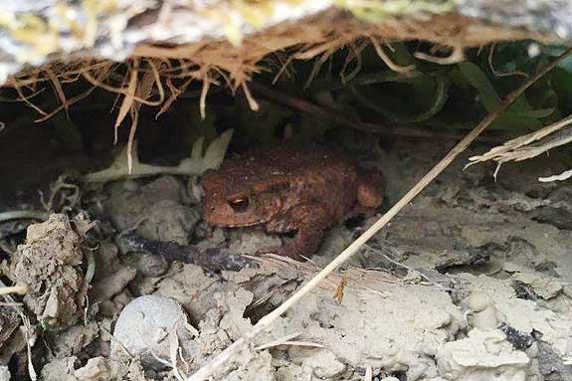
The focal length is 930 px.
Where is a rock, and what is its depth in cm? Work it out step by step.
Position in the image: (152, 330)
Edges: (113, 331), (189, 331)
Apparent size = 189 − 113 = 76 px
True size ≈ 2.2 cm
Depth = focal length × true size ÷ apparent size = 930 × 2.2 ÷ 76 = 26.9 cm
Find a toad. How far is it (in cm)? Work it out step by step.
Position in the image: (289, 192)
Edges: (204, 198), (381, 188)
Apparent size = √((381 − 204)² + (198 − 188)²) = 177 px
True size ≈ 6.6 cm
Depth = focal length × true size ÷ apparent size = 930 × 6.6 ÷ 177 = 34.7 cm
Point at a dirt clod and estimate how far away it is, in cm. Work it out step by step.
Position in the image: (53, 270)
Edges: (52, 328), (54, 214)
Apparent size = √((54 − 52)² + (328 − 214)²) = 114 px
True size ≈ 3.4 cm
Depth = focal length × true size ÷ apparent size = 930 × 3.4 ÷ 114 = 27.7 cm
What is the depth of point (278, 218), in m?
0.346
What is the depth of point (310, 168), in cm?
34.6
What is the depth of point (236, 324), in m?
0.268
